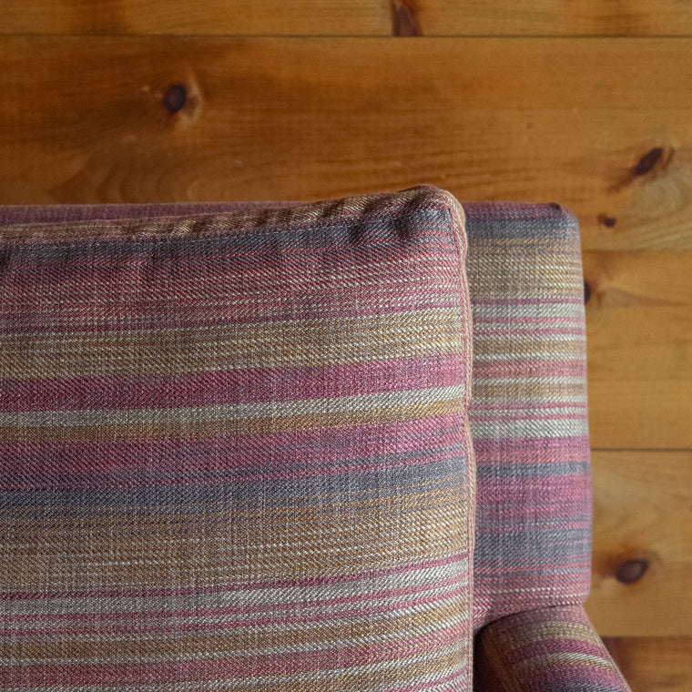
Query: The spot at (534, 420) is how far from the camera?
Result: ~791 millimeters
Query: Looking at this photo, what's the depth of the chair arm?
Result: ~761 millimeters
Query: What distance separates the spot at (528, 458) from the chair arm @ (544, 655)?
Result: ~147 millimeters
Query: From where this photo was taken, how far away is the spot at (528, 458)?
Result: ~789 millimeters
